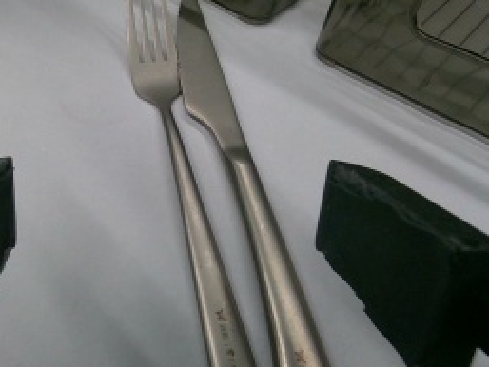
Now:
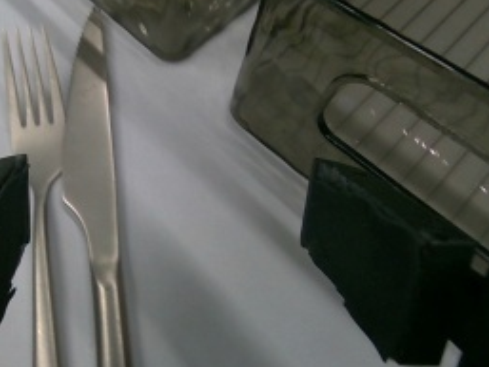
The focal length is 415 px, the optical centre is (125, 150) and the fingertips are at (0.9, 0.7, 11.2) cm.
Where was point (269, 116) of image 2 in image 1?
[356, 50]
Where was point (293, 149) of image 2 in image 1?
[383, 71]
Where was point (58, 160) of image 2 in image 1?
[175, 84]
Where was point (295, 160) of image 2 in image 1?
[385, 79]
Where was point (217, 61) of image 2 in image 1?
[297, 24]
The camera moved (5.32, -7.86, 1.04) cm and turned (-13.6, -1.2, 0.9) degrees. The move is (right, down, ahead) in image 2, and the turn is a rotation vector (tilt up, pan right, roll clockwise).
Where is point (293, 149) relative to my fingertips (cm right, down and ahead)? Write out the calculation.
Same point in image 1: (383, 71)
Lens distortion: small
With the camera's turn undone = (383, 71) rotated by (13.6, 1.2, -0.9) degrees = (415, -45)
Parallax in y = -45 - 149 = -194 px
Pixels from centre = -45 - 150 = -195 px
Depth = (focal length * move down - pixels from centre * move ahead) / parallax = (415 * (-7.86) - (-195) * 1.04) / (-194) = (-3261.9 - (-202.8)) / (-194) = -3059.1 / (-194) = 15.8 cm
Right of the camera = (x - centre x) * depth / focal length = (293 - 125) * 15.8 / 415 = 6.4 cm
Down from the camera = (y - centre y) * depth / focal length = (149 - 150) * 15.8 / 415 = 0.0 cm
From the fingertips = (right, down, depth) - fingertips = (6.4, 0.0, 15.8) - (0.9, 0.7, 11.2) = (5.5, -0.7, 4.6) cm
Is that point where the fingertips would close? no
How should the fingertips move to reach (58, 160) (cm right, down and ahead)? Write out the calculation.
Same point in image 1: (175, 84)
Lens distortion: small
With the camera's turn undone = (175, 84) rotated by (13.6, 1.2, -0.9) degrees = (186, -24)
Parallax in y = -24 - 160 = -184 px
Pixels from centre = -24 - 150 = -174 px
Depth = (focal length * move down - pixels from centre * move ahead) / parallax = (415 * (-7.86) - (-174) * 1.04) / (-184) = (-3261.9 - (-180.96)) / (-184) = -3080.94 / (-184) = 16.7 cm
Right of the camera = (x - centre x) * depth / focal length = (58 - 125) * 16.7 / 415 = -2.7 cm
Down from the camera = (y - centre y) * depth / focal length = (160 - 150) * 16.7 / 415 = 0.4 cm
From the fingertips = (right, down, depth) - fingertips = (-2.7, 0.4, 16.7) - (0.9, 0.7, 11.2) = (-3.6, -0.3, 5.5) cm
Is that point where the fingertips would close? no
